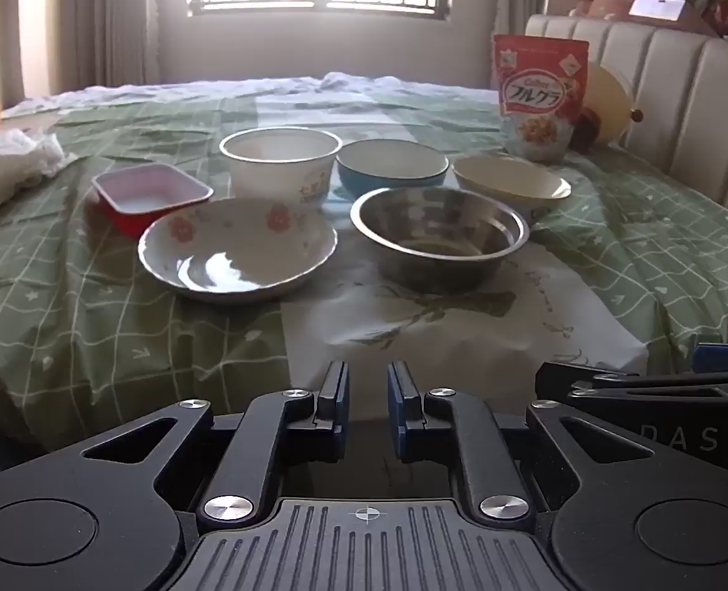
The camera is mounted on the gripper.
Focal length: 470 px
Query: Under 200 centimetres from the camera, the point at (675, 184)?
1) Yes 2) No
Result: 1)
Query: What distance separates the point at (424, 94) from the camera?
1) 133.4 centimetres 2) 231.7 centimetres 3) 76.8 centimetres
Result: 1)
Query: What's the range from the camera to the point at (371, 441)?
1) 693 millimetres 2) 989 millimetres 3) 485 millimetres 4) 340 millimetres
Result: 4)
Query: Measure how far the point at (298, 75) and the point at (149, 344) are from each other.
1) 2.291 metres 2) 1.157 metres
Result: 1)
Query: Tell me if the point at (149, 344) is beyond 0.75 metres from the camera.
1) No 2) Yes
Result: 1)
